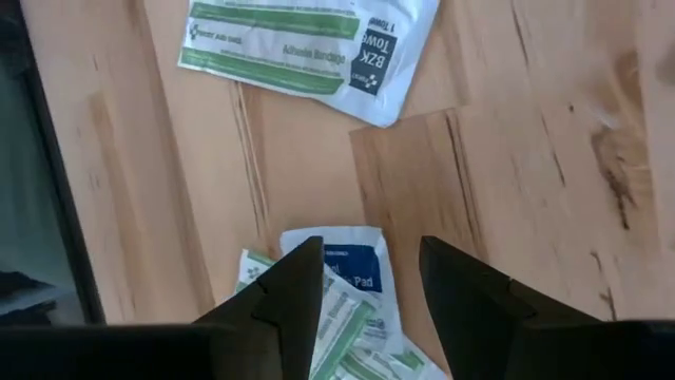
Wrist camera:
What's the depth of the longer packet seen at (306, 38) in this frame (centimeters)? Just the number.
12.5
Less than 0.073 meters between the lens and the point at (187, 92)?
no
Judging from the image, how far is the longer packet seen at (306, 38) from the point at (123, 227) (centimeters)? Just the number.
14.8
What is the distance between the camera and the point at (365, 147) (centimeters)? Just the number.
12.7
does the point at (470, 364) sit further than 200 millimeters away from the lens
no
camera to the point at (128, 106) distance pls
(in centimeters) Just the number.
17.3
